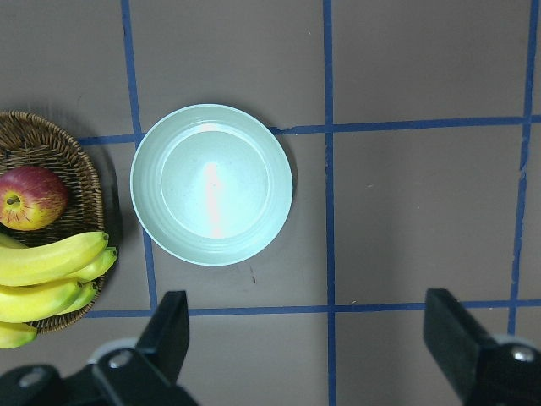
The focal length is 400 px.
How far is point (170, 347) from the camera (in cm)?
12.1
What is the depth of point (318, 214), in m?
0.505
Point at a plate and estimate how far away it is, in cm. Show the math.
Location: (211, 182)
Opposite edges: (130, 184), (292, 184)
Size in the image = 292 - 130 = 162 px
Physical size ~ 19.6 cm
Distance from the camera = focal length * physical size / size in the image = 400 * 19.6 / 162 = 48.4 cm
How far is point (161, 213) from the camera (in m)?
0.498
